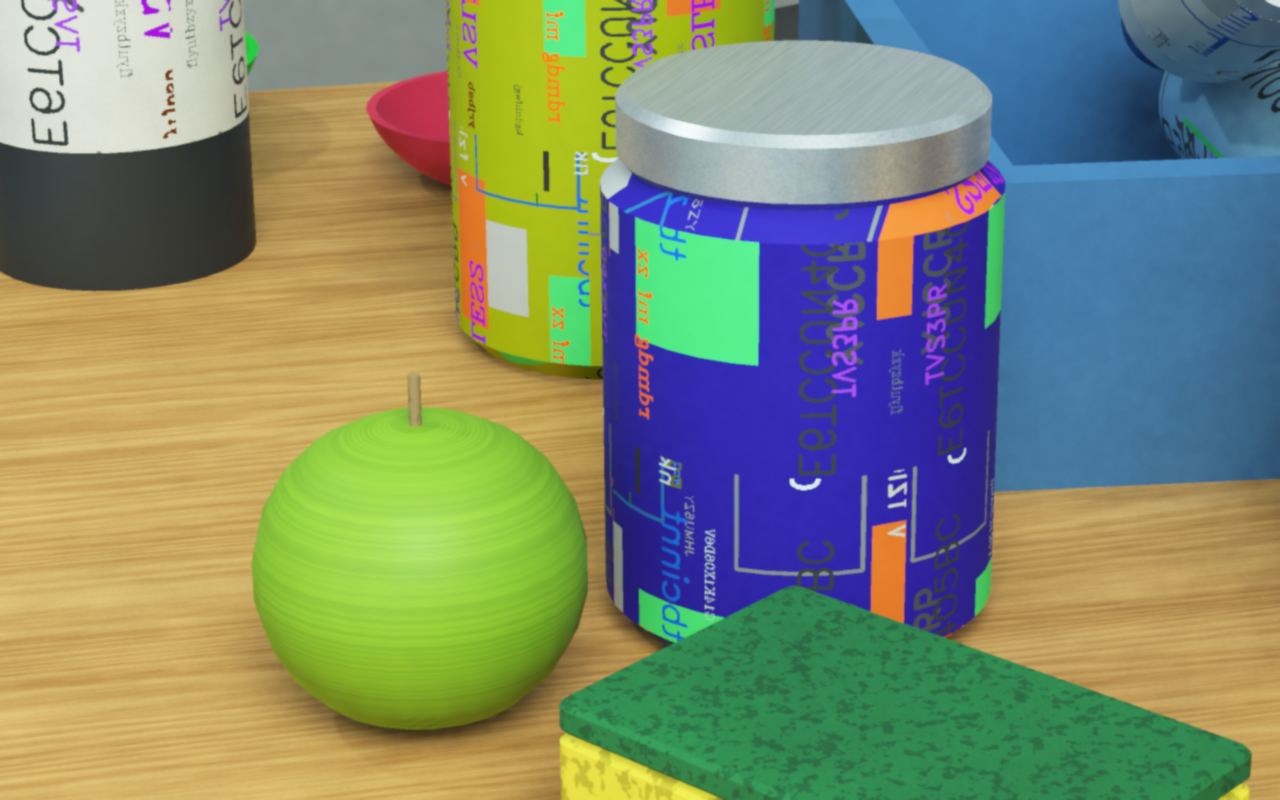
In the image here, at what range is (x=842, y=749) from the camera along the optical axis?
520 mm

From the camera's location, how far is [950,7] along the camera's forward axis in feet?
3.014

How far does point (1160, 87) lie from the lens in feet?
2.981

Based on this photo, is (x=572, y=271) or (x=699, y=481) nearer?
(x=699, y=481)

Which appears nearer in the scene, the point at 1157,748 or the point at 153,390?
the point at 1157,748

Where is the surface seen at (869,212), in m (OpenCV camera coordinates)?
(0.044, -0.036, 0.582)

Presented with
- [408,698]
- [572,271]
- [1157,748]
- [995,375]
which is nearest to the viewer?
[1157,748]

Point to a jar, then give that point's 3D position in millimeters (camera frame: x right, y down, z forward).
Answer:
(800, 334), at (31, -13, 584)

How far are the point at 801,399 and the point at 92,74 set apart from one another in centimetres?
30.7

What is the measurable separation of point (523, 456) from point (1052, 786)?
5.15 inches

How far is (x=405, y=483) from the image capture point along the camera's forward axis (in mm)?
568

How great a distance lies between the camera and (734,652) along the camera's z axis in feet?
1.822

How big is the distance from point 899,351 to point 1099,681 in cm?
8.3

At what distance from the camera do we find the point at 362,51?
4359mm

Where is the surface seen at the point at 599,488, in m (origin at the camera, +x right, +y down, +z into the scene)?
(-0.009, 0.021, 0.710)

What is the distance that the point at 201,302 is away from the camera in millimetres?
835

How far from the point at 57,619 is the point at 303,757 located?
0.283ft

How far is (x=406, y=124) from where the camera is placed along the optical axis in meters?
0.949
